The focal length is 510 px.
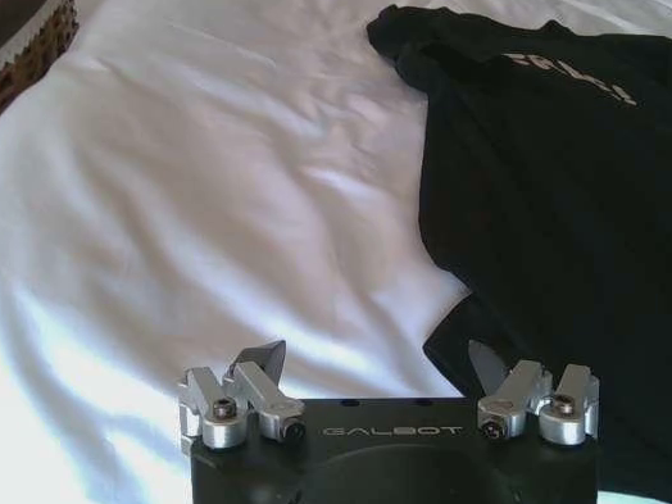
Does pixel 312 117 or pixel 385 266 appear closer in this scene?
pixel 385 266

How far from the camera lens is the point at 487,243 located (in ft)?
1.00

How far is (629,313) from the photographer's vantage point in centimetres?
28.8

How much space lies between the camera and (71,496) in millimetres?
187

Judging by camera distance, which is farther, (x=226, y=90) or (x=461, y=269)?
(x=226, y=90)

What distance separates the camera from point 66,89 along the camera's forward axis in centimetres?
31.0

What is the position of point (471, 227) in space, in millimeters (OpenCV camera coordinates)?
(84, -15, 314)

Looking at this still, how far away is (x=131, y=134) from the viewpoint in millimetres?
296

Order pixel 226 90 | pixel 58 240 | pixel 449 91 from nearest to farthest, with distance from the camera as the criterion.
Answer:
pixel 58 240, pixel 226 90, pixel 449 91

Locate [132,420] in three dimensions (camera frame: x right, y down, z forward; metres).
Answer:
(-0.078, 0.065, 0.198)

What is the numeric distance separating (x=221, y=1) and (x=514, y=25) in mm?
469

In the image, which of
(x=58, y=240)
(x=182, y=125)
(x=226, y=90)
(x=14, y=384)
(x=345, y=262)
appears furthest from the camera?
(x=226, y=90)

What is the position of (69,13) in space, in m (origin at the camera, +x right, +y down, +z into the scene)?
(-0.287, -0.258, 0.543)

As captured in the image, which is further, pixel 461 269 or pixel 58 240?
pixel 461 269

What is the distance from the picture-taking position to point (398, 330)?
0.26m

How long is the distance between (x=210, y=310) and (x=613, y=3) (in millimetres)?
1190

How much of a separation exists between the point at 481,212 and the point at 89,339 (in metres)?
0.24

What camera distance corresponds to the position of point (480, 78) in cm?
48.2

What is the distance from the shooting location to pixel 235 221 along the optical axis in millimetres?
279

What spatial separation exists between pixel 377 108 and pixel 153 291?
0.26 metres

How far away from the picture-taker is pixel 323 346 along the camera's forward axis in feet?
0.80

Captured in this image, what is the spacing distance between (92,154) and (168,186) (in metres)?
0.04
